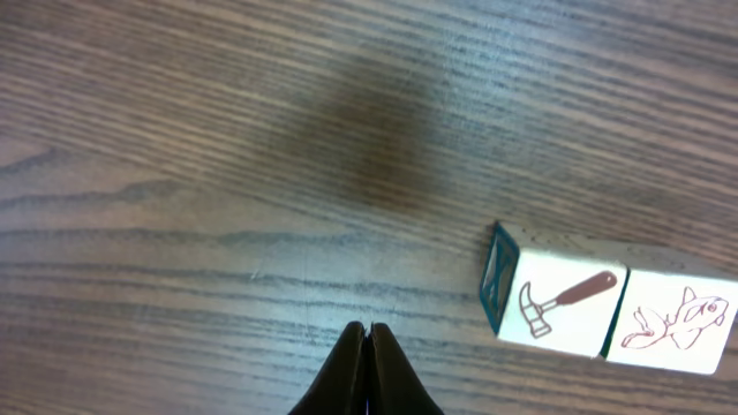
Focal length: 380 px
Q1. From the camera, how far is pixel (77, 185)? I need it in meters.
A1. 0.145 m.

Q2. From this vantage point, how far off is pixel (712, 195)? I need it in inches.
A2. 4.9 in.

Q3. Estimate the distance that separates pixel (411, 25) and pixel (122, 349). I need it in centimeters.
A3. 17.5 cm.

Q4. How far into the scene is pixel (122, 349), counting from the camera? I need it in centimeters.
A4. 16.0 cm.

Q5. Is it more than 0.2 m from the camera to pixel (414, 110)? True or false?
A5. False.

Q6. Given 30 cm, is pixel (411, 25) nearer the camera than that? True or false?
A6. True.

